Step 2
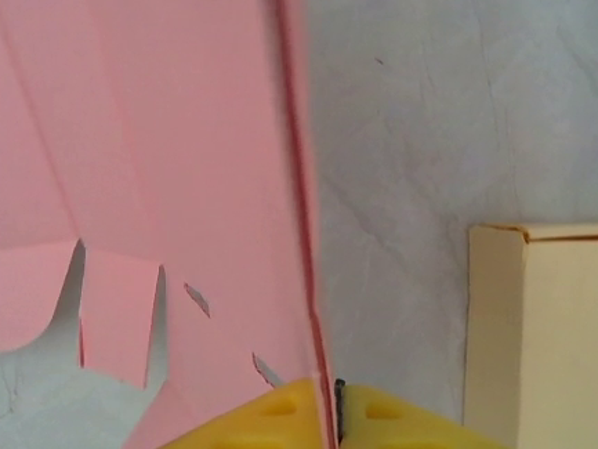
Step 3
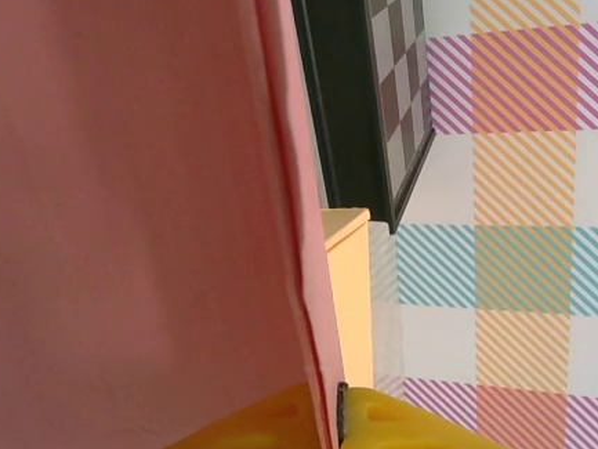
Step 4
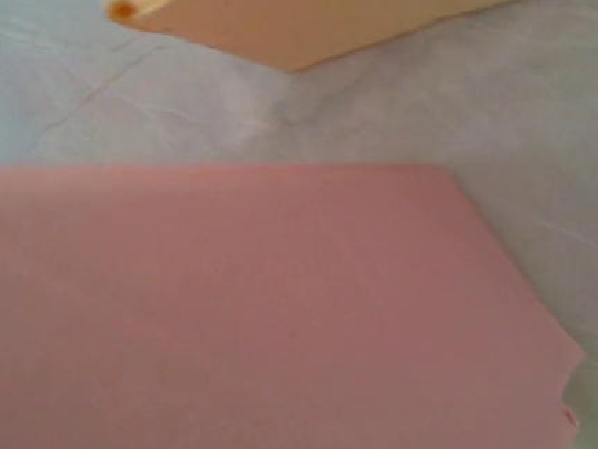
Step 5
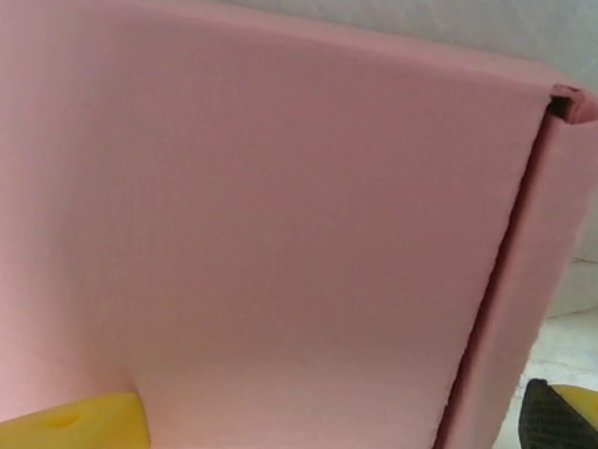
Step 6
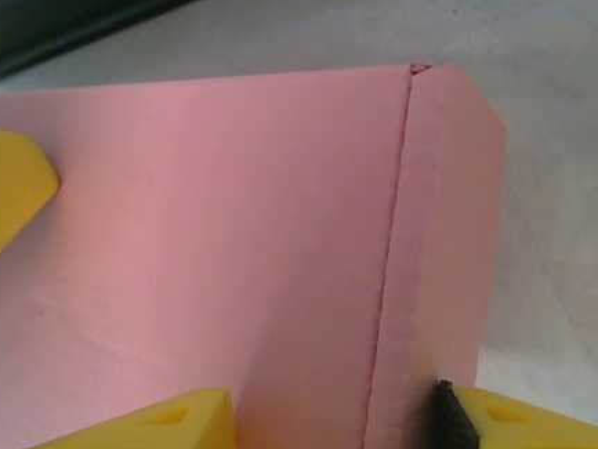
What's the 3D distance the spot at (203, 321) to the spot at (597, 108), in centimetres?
~11.8 centimeters.
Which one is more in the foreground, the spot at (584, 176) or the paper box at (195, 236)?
The paper box at (195, 236).
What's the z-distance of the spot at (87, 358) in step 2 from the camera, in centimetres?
~23.3 centimeters.
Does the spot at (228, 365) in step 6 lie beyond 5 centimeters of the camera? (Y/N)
Y.
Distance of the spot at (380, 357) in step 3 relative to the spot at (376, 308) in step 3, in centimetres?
~5.1 centimeters.
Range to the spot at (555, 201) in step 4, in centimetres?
~8.7 centimeters.
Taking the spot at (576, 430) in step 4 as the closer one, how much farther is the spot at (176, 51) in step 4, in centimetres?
~4.6 centimeters.
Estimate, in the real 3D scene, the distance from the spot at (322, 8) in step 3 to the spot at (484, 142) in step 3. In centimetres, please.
~24.5 centimeters.
